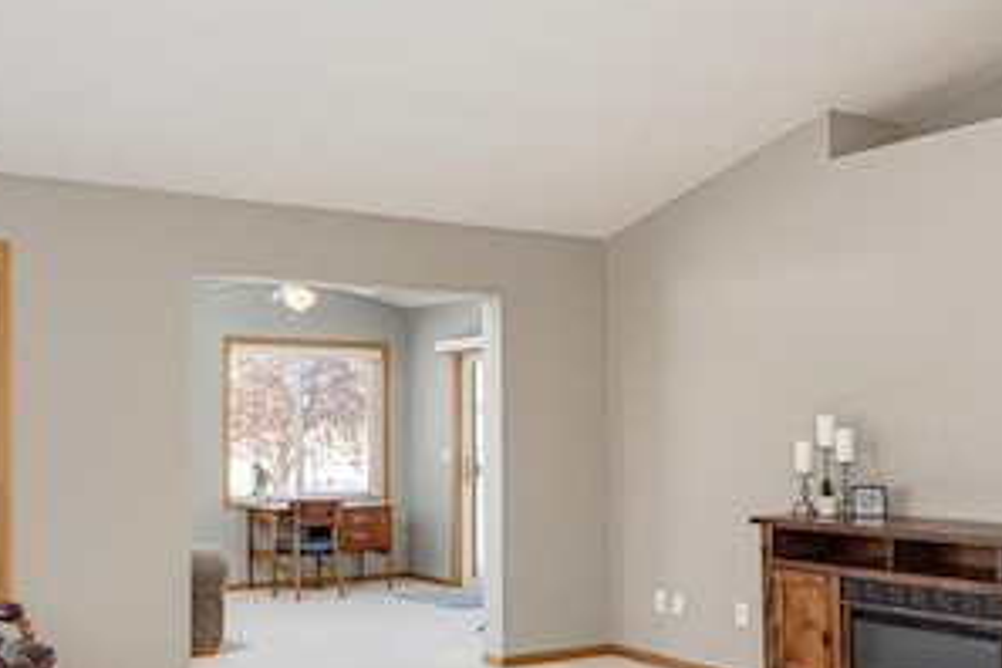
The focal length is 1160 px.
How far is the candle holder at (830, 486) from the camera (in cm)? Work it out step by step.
Endpoints: (832, 442), (832, 520)
Physical size ≈ 35.4 cm
Apparent size = 520 - 442 = 78 px
Distance = focal length * physical size / apparent size = 1160 * 35.4 / 78 = 526.5 cm
